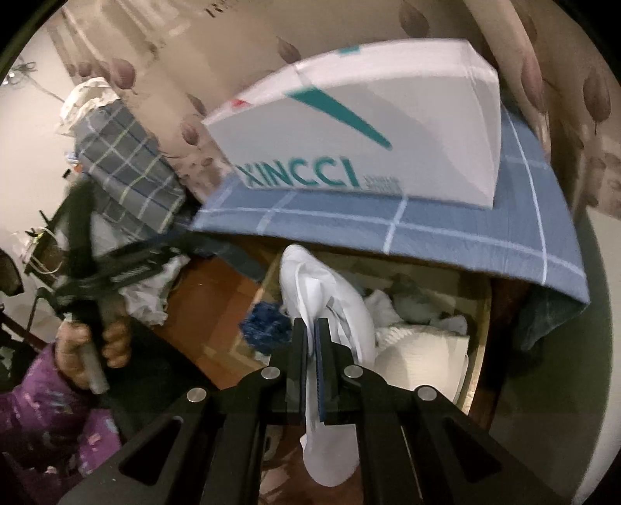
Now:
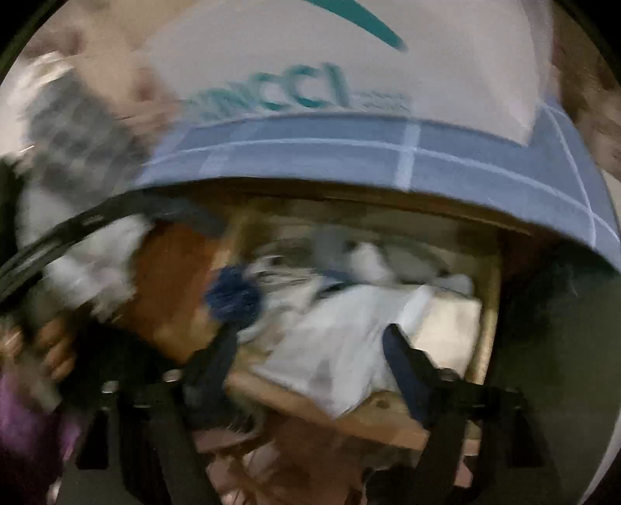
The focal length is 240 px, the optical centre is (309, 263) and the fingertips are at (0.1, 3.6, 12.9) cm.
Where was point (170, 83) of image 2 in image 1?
[224, 151]
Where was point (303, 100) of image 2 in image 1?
[325, 179]
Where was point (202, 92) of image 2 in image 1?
[250, 163]
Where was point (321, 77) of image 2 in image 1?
[338, 165]
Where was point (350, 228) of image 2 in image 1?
[366, 276]
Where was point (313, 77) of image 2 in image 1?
[332, 165]
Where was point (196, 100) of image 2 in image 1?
[245, 167]
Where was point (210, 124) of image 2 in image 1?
[255, 187]
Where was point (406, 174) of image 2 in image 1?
[389, 243]
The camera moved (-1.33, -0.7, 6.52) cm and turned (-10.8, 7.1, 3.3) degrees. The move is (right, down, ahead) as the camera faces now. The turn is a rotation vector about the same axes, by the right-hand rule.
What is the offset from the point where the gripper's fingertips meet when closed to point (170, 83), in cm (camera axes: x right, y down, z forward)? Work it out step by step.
In image 1: (224, 151)
Lens distortion: too large to triangulate
Depth ≈ 13.5 cm
Right of the camera ≈ -12.0 cm
Down from the camera ≈ -15.5 cm
From the fingertips = (right, down, depth) - fingertips = (-12.0, -15.5, 13.5) - (0.1, 3.6, 12.9) = (-12.1, -19.1, 0.6) cm
Is that point where the fingertips would close? no
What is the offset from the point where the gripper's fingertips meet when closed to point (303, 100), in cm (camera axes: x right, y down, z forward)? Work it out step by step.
In image 1: (325, 179)
Lens distortion: too large to triangulate
Depth ≈ 13.3 cm
Right of the camera ≈ -0.4 cm
Down from the camera ≈ -11.0 cm
From the fingertips = (right, down, depth) - fingertips = (-0.4, -11.0, 13.3) - (0.1, 3.6, 12.9) = (-0.5, -14.6, 0.4) cm
Is that point where the fingertips would close? no
